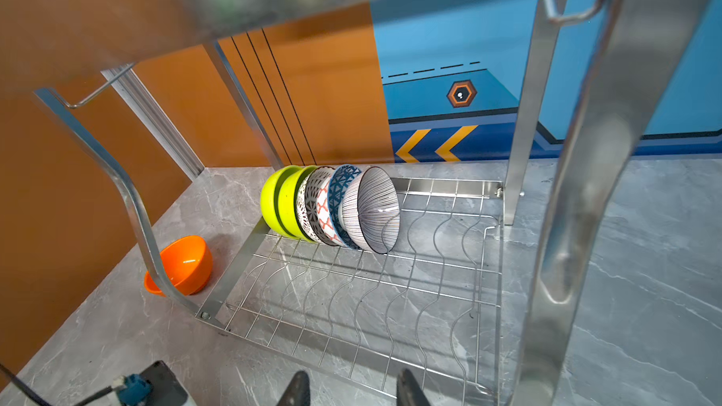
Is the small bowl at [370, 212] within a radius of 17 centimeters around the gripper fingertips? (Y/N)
N

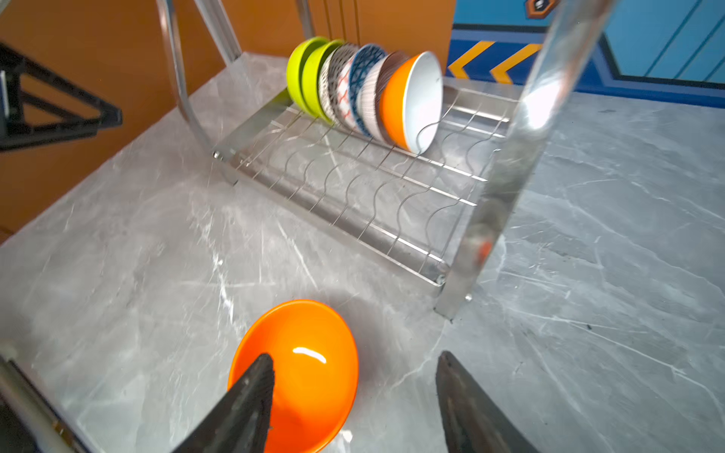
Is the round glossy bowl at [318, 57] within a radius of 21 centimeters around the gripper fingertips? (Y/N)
N

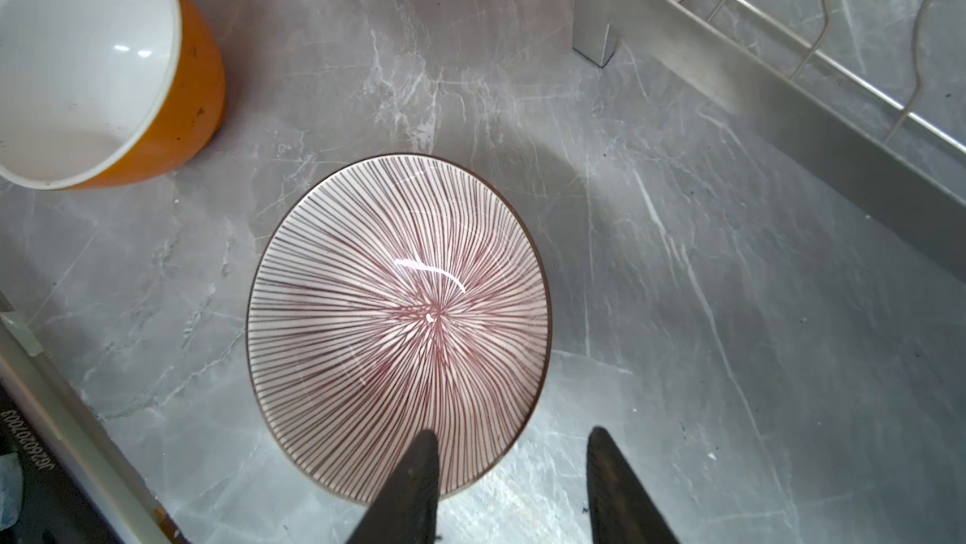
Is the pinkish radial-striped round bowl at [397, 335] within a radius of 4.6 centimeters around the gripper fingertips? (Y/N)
N

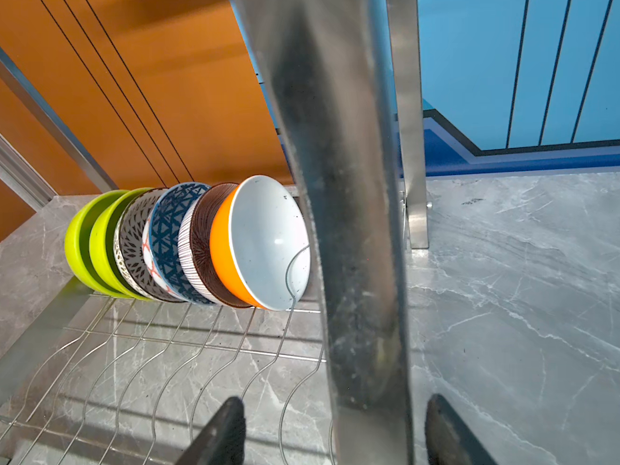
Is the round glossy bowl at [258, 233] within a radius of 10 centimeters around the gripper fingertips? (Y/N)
N

